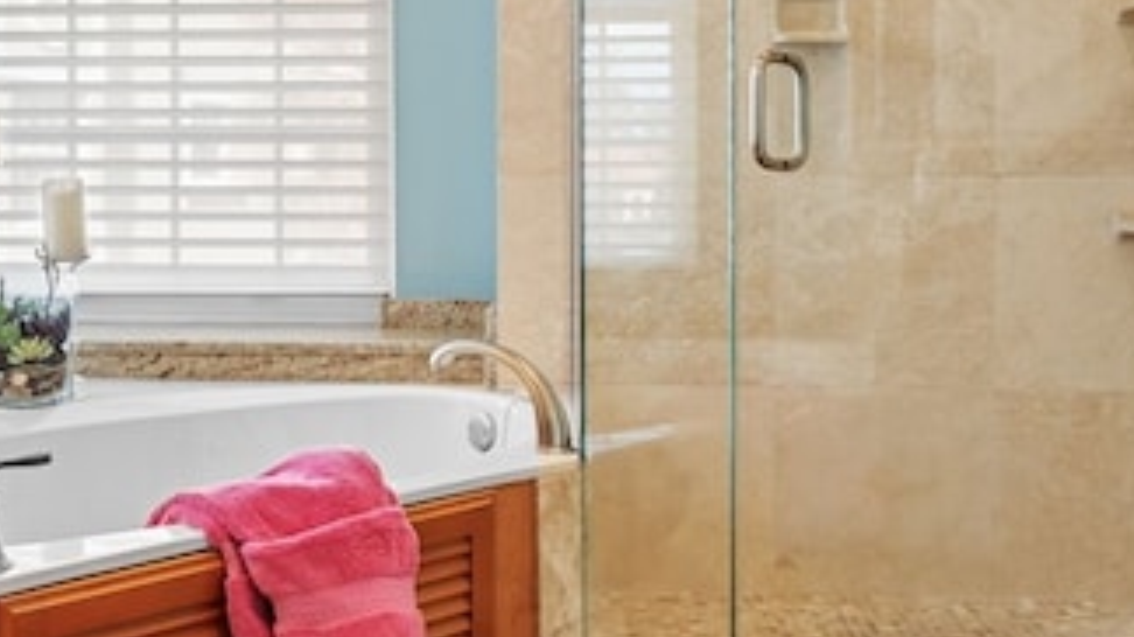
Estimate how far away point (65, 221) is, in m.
2.574
